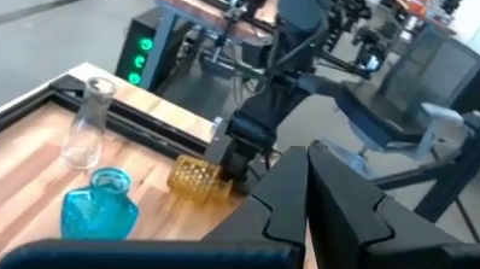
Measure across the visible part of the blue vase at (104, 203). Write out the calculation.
Actual size ≈ 7.9 cm
Endpoints: (63, 203), (134, 203)
Apparent size = 134 − 63 = 71 px
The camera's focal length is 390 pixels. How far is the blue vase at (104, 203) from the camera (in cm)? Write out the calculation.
Depth = focal length × actual size ÷ apparent size = 390 × 7.9 ÷ 71 = 43.4 cm
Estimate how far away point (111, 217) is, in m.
0.457
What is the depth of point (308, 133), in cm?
305.1
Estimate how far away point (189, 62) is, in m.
2.981
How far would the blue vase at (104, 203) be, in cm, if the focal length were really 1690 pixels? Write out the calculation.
Depth = focal length × actual size ÷ apparent size = 1690 × 7.9 ÷ 71 = 188.0 cm
